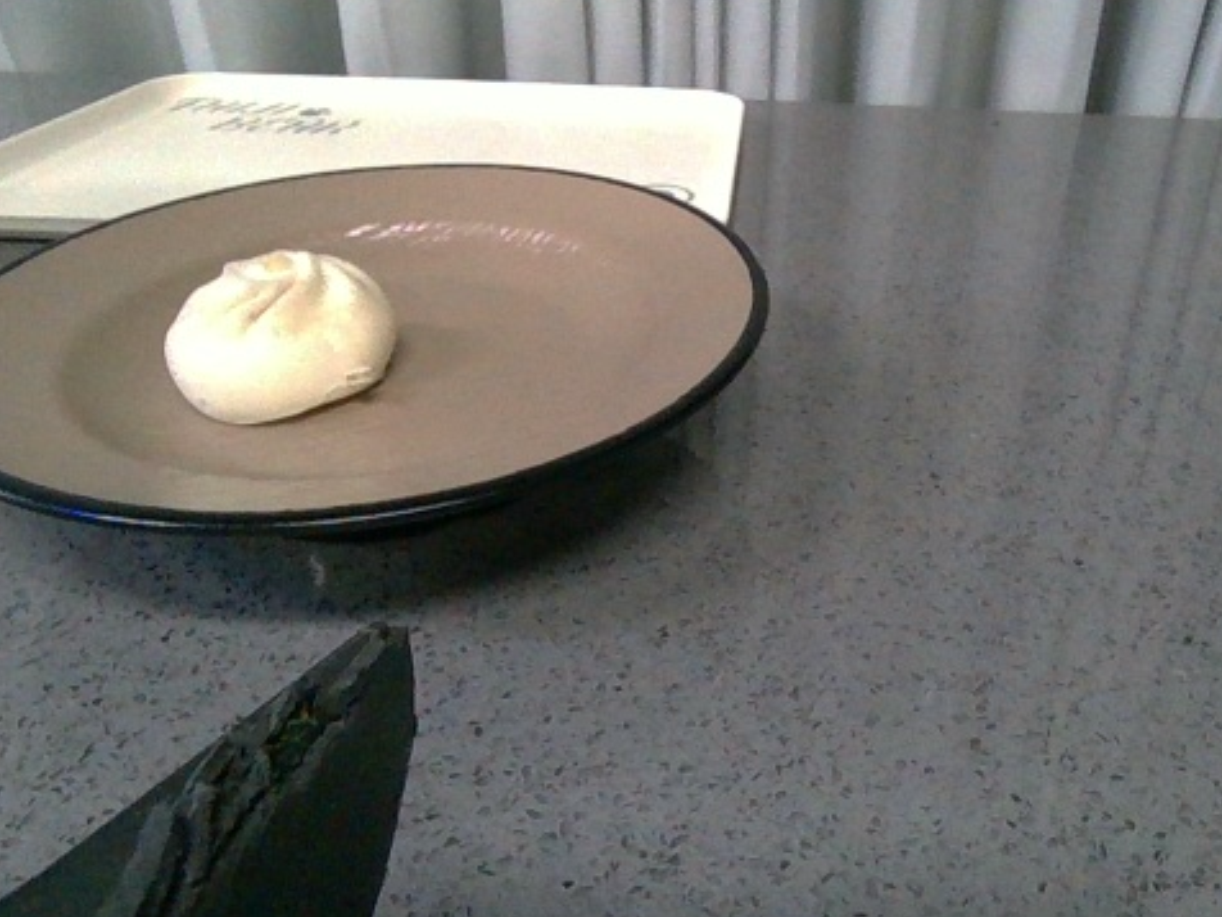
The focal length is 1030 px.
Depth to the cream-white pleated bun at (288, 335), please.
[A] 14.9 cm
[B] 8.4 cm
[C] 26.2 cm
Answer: C
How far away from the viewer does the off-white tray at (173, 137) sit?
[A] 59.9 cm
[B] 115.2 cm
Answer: A
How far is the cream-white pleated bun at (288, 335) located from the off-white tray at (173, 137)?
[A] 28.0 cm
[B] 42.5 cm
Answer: B
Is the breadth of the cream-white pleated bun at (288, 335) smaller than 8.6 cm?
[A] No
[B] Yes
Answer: B
